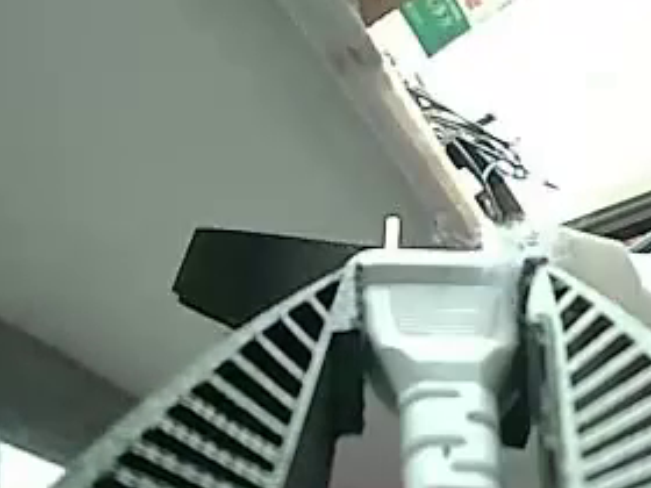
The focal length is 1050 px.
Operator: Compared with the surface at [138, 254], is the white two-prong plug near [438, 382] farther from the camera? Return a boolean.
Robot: False
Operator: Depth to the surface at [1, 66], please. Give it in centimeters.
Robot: About 53.4 centimeters
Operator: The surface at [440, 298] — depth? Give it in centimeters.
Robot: About 12.7 centimeters
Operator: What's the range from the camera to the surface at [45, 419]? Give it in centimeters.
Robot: About 60.6 centimeters
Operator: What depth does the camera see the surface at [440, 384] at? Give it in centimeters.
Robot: About 11.7 centimeters
